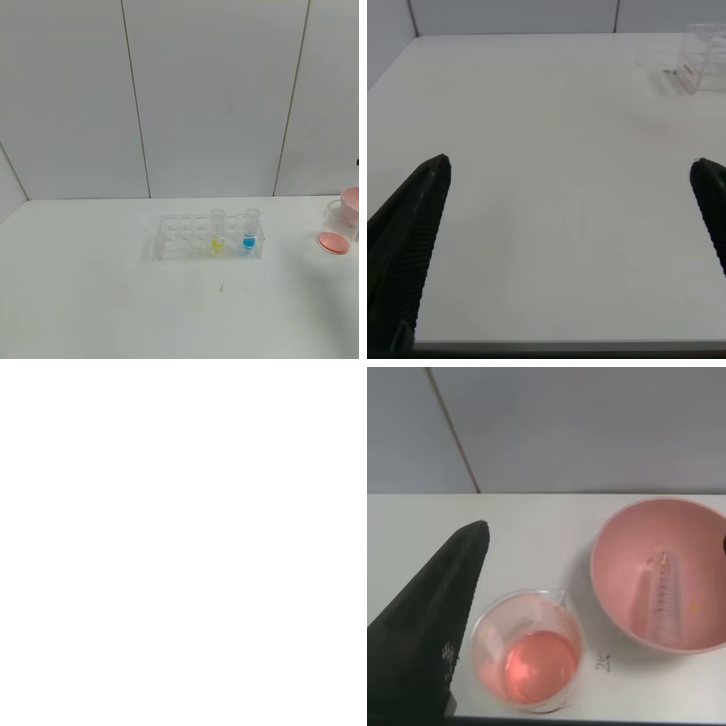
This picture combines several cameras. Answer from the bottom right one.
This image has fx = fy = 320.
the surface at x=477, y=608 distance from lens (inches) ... 13.7
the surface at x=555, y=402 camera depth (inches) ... 11.9
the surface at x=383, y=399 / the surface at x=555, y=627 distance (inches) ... 10.6
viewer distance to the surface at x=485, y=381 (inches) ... 11.4
